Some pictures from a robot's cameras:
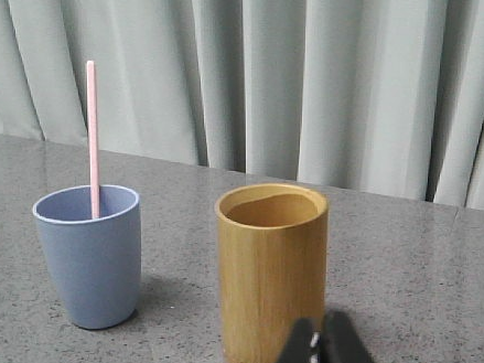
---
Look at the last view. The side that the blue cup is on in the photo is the left.
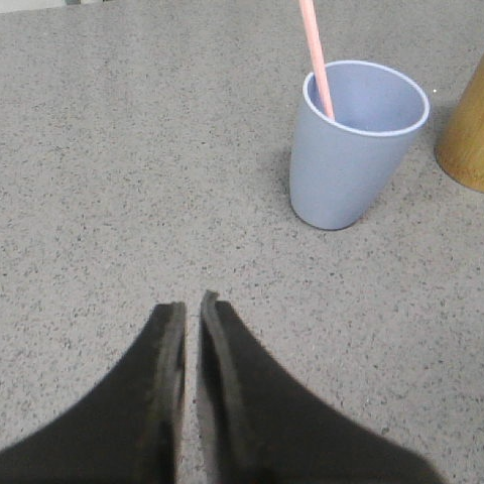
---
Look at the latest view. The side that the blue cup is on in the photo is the right.
